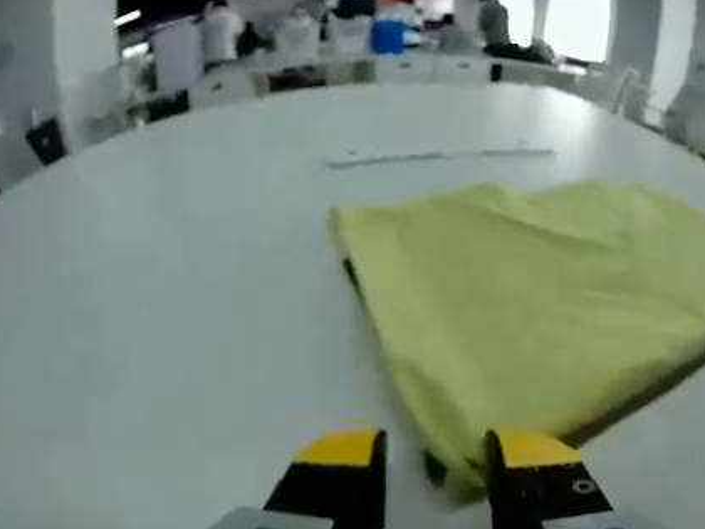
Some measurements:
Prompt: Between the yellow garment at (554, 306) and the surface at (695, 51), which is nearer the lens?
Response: the yellow garment at (554, 306)

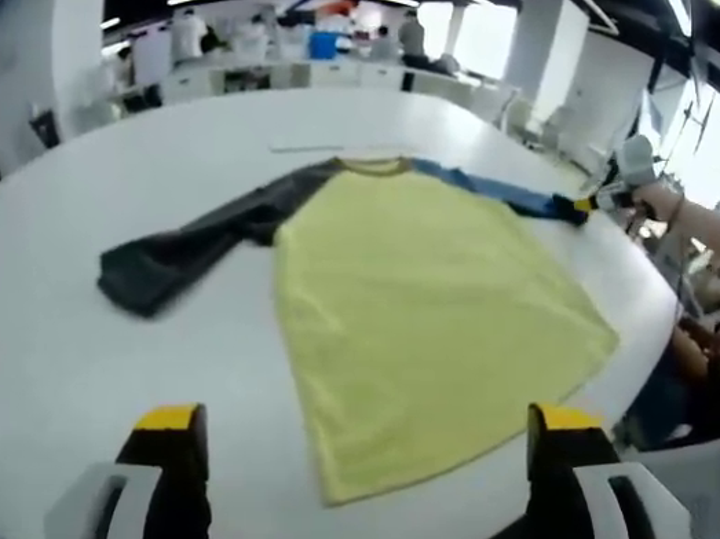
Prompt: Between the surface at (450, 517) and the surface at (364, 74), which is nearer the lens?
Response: the surface at (450, 517)

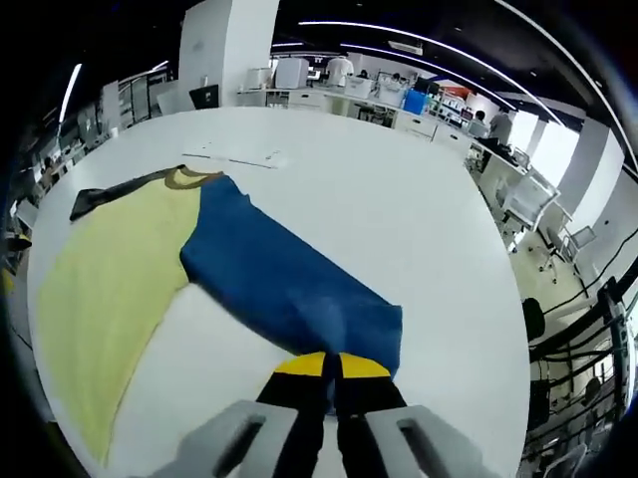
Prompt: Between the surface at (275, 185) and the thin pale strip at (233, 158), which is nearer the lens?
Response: the surface at (275, 185)

